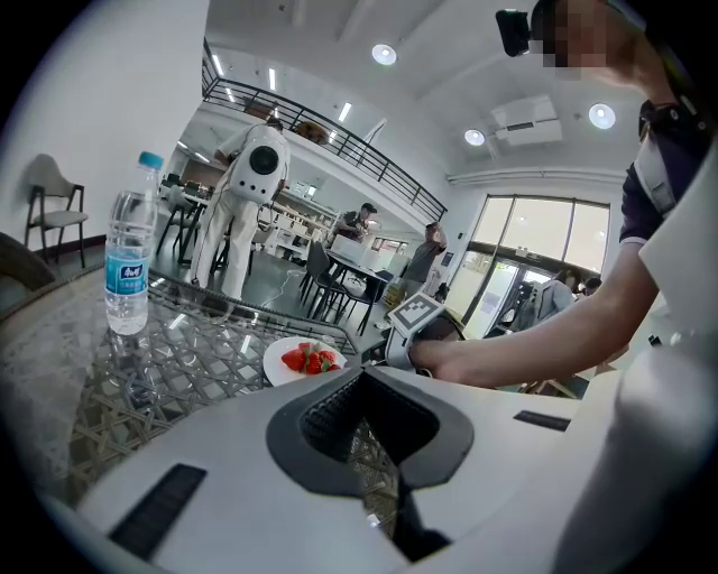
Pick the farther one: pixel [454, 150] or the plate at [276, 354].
Pixel [454, 150].
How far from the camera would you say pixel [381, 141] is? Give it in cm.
375.0 centimetres or so.
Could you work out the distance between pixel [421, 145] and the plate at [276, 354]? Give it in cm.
roughly 573.6 centimetres
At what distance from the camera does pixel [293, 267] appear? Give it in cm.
Depth: 338.8 centimetres.
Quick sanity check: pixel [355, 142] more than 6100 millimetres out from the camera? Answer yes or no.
No
